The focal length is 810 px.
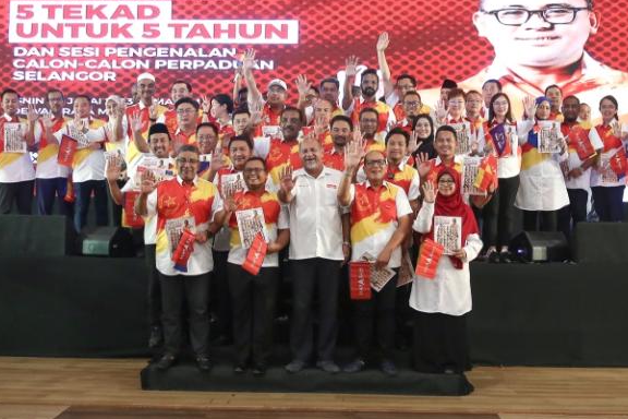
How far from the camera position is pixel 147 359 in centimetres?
638

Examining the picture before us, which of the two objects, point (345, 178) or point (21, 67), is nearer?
point (345, 178)

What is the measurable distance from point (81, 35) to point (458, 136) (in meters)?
5.37

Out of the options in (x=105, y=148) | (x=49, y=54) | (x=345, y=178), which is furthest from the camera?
(x=49, y=54)

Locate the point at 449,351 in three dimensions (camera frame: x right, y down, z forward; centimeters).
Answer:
(90, 94, 533)

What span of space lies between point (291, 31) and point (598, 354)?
5301 mm

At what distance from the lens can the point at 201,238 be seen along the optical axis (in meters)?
5.26

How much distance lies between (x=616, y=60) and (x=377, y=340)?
17.7ft

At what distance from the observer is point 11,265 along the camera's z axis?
6.45m

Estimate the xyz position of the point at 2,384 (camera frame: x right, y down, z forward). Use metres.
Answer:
(-2.05, 1.15, 5.59)

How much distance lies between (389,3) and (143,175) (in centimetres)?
504

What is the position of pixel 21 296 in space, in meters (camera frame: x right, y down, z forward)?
(-2.26, 0.66, 6.48)

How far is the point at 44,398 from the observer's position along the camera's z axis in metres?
5.22

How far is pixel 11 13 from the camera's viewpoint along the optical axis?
9.74 m

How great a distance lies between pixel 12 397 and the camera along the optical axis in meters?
5.25

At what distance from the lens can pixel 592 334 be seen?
605 centimetres

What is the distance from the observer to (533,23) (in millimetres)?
9230

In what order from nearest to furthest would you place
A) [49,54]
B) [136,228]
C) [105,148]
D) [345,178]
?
[345,178], [136,228], [105,148], [49,54]

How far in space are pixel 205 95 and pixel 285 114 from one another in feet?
13.4

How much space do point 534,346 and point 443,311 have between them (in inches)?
50.2

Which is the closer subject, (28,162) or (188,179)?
(188,179)

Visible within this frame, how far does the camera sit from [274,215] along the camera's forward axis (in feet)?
17.3

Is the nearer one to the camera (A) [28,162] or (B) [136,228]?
(B) [136,228]
